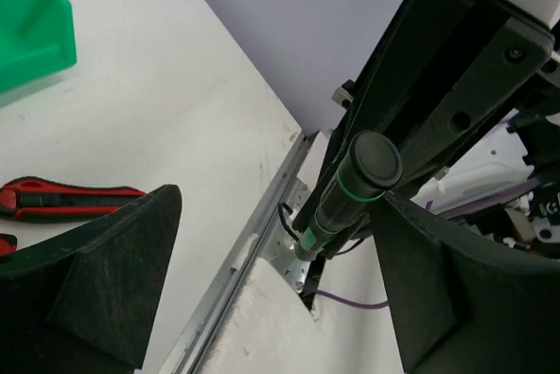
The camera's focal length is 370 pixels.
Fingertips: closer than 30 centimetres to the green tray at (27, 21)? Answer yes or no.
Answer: No
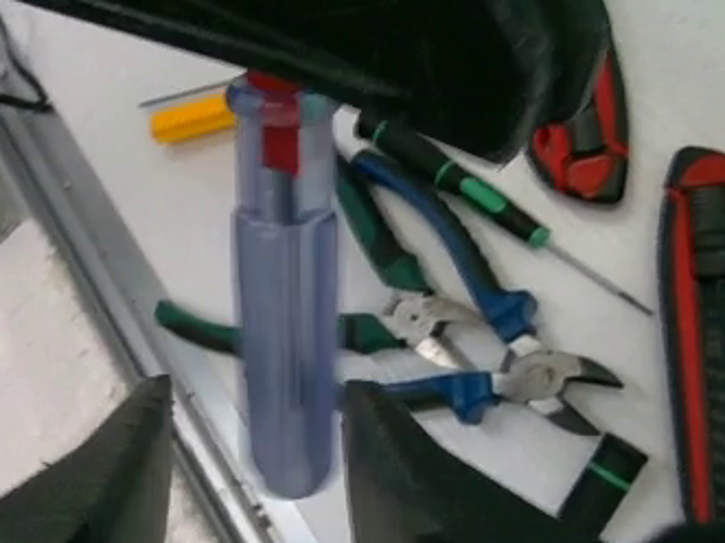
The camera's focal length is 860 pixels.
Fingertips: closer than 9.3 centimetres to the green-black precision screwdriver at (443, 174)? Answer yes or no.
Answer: No
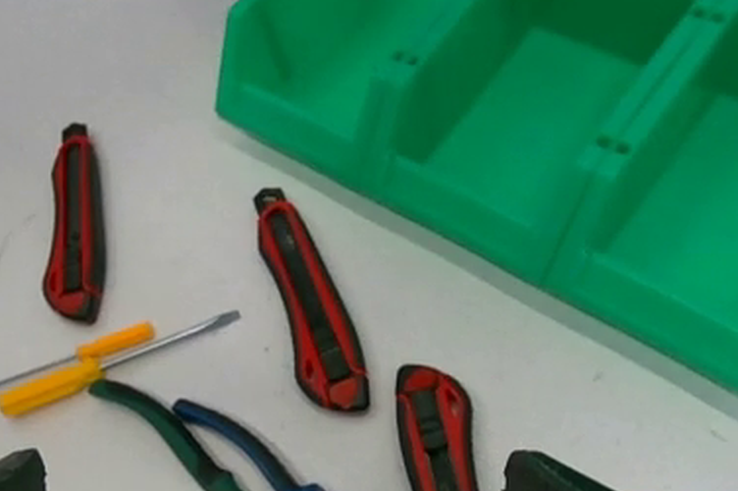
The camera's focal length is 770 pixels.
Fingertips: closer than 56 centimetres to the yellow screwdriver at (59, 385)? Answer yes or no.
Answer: Yes
